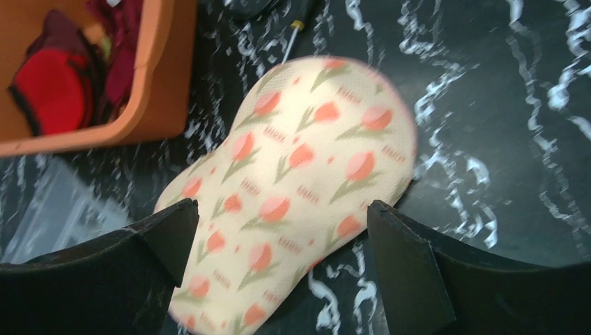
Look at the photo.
What's the z-distance of the laundry bag at <300, 189> from the camera? 26.9cm
Please report the distance between the lens and the orange bin at <157, 105>. 33.3cm
Of the organiser box at <56, 210> and the point at <300, 167>, which is a longer way from the camera? The organiser box at <56, 210>
